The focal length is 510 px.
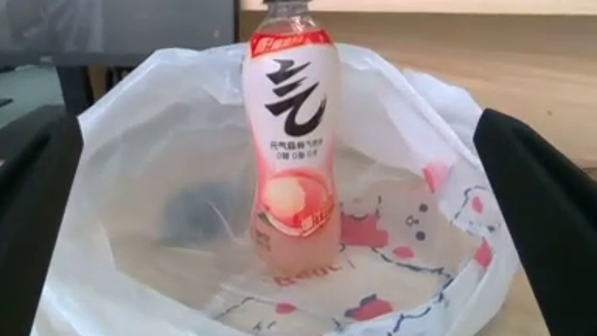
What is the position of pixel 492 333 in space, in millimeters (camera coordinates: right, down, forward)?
(116, 100, 323)

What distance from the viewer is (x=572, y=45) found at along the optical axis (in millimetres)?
510

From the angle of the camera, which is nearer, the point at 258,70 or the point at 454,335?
the point at 454,335

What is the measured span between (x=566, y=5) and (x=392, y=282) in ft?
0.84

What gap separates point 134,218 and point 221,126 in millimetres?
99

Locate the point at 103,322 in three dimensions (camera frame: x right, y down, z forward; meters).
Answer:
(-0.103, 0.082, 0.260)

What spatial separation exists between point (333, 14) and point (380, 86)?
0.745ft

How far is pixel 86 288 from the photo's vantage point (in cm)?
27.1

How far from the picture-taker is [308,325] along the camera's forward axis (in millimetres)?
326

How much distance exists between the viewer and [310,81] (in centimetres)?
31.3

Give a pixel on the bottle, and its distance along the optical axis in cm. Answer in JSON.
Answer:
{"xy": [293, 136], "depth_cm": 32.7}

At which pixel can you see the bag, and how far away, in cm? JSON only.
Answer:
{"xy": [279, 321], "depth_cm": 33.0}

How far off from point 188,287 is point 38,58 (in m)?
0.41

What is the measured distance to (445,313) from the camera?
0.886ft

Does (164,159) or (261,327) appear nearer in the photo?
(261,327)

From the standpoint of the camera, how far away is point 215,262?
0.39 m

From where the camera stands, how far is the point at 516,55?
53.6cm

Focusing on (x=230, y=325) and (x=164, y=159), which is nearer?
(x=230, y=325)

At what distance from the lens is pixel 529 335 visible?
0.32m
